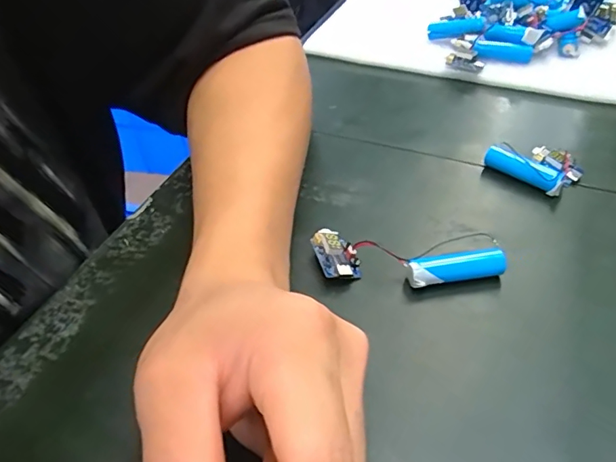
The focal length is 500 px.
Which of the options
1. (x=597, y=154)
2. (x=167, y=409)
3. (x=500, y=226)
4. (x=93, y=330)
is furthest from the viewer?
(x=597, y=154)

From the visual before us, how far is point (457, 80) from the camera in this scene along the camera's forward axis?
41.2 cm

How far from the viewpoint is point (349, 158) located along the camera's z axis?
0.344 m

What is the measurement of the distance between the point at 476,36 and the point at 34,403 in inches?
15.67

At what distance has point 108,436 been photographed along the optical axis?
8.57 inches

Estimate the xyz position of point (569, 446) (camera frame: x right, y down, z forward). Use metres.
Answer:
(0.107, 0.088, 0.200)

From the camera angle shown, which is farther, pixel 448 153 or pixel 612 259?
pixel 448 153

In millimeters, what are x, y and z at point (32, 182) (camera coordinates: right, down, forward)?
(-147, -26, 284)

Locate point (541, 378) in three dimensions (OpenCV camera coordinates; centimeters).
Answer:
(10.7, 6.7, 22.3)

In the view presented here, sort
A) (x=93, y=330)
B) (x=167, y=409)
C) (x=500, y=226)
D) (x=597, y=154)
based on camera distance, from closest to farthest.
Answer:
(x=167, y=409)
(x=93, y=330)
(x=500, y=226)
(x=597, y=154)

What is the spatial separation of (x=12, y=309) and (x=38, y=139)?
10.4cm

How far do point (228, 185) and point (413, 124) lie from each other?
18.2 cm

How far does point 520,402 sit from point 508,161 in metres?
0.158

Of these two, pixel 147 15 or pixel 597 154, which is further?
pixel 597 154

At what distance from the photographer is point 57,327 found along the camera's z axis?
0.848 feet

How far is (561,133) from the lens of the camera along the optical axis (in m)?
0.360

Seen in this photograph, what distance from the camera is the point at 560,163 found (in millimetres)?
303

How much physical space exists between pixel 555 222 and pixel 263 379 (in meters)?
0.219

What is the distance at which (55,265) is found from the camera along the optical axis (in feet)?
1.046

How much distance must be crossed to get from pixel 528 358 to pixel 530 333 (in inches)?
0.54

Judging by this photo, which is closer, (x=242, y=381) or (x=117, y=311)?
(x=242, y=381)

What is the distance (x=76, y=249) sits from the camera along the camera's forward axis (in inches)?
12.79

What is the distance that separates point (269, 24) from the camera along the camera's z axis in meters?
0.323
